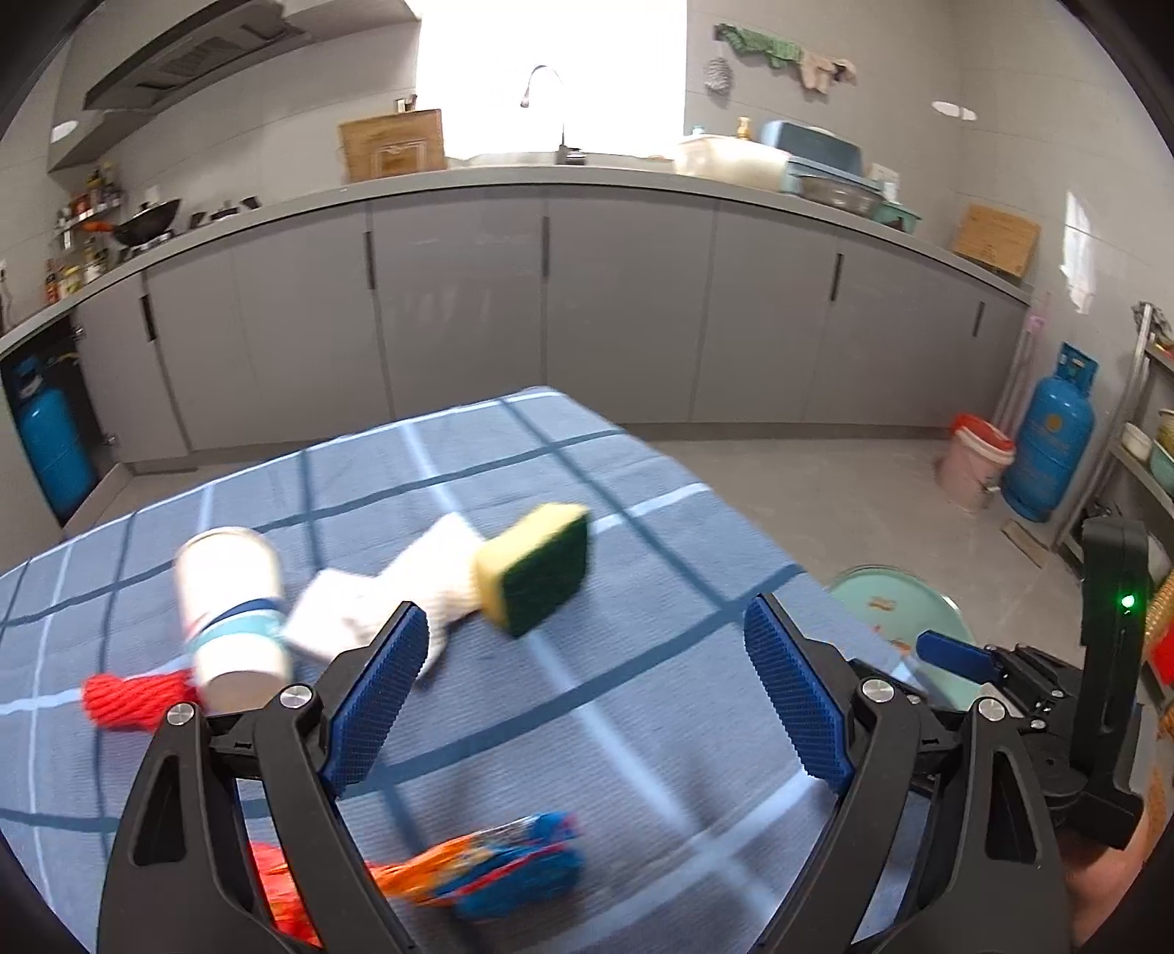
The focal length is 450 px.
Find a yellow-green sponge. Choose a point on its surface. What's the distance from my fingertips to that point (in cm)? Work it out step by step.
Where the fingertips would meet: at (580, 600), depth ~ 13.1 cm
Yellow-green sponge: at (540, 569), depth ~ 22.5 cm
Ahead = object depth - fingertip depth = 22.5 - 13.1 = 9.4 cm
Right of the fingertips ~ -2.0 cm
Down from the fingertips ~ 0.9 cm
Distance = sqrt(ahead**2 + right**2 + down**2) = sqrt(9.4**2 + (-2.0)**2 + 0.9**2) = 9.7 cm
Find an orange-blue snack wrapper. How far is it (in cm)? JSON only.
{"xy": [500, 863], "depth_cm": 12.0}
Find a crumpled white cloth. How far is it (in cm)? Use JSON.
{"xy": [412, 588], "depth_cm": 21.0}
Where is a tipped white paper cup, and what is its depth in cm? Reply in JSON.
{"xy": [232, 613], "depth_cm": 16.5}
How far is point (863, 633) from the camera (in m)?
0.229
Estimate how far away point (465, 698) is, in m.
0.203
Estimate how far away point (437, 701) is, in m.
0.199
